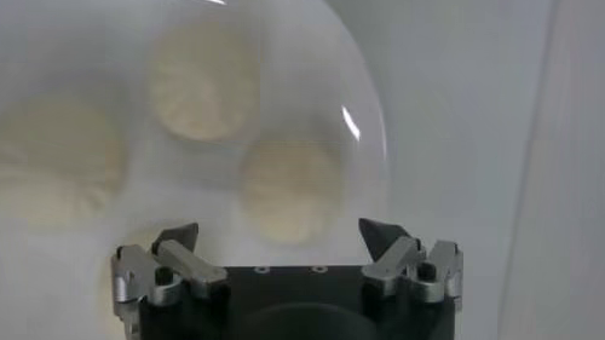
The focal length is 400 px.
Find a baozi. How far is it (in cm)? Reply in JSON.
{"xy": [289, 189], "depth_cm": 31.1}
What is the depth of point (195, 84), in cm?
28.1
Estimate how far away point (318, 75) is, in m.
0.304
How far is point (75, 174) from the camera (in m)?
0.255
